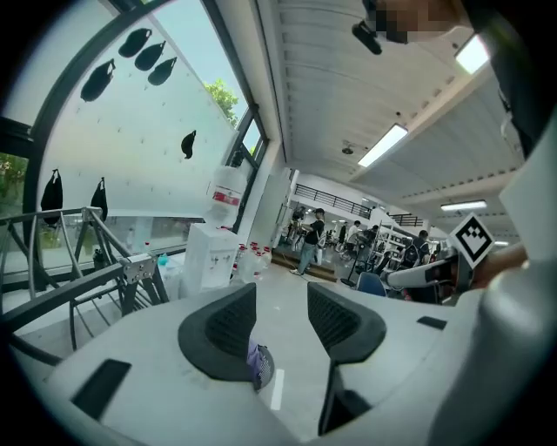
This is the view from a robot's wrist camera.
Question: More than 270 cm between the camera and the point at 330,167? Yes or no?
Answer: Yes

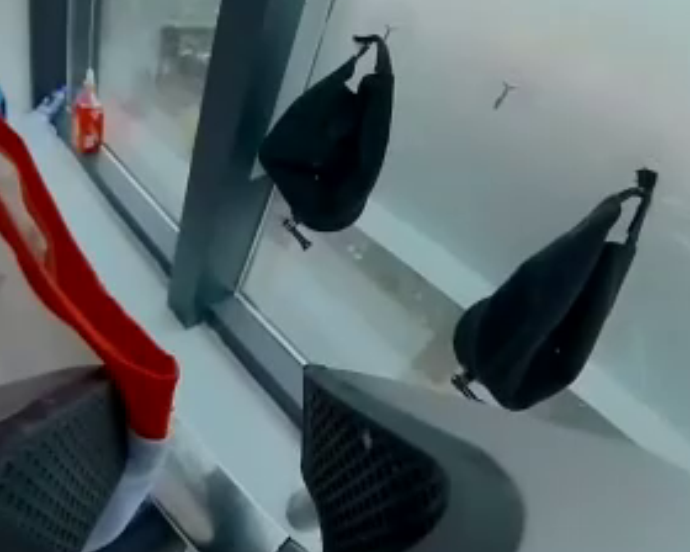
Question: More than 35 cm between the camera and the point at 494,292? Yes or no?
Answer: Yes

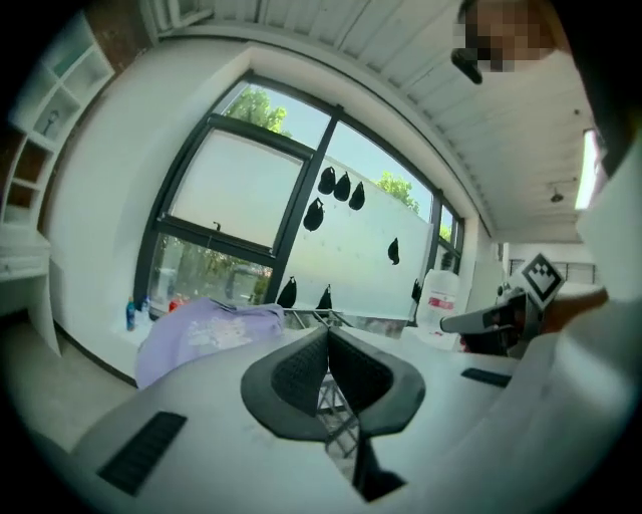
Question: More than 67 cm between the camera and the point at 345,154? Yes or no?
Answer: Yes

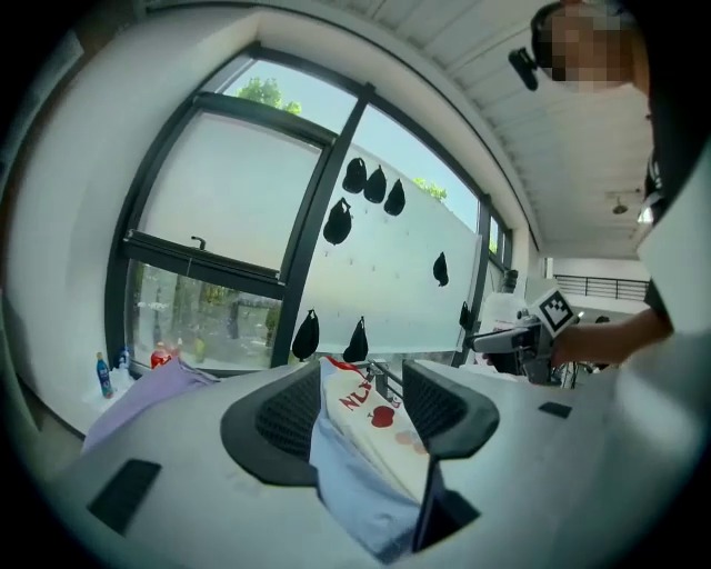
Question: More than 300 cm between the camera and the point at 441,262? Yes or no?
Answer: No

